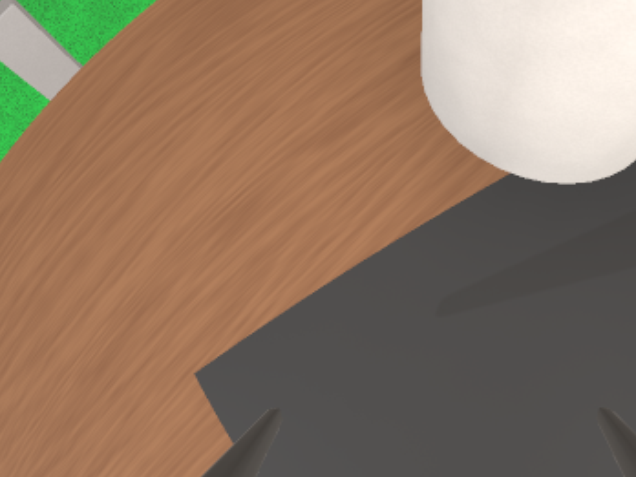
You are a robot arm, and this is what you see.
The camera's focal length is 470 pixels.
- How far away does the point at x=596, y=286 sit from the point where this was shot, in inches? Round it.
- 5 inches
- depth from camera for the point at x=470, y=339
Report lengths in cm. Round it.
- 12 centimeters
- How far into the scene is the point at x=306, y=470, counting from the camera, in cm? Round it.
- 12 centimeters
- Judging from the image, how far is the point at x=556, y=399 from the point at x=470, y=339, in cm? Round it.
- 3 centimeters
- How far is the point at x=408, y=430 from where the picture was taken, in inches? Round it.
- 5 inches
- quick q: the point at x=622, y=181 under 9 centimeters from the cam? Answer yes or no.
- No
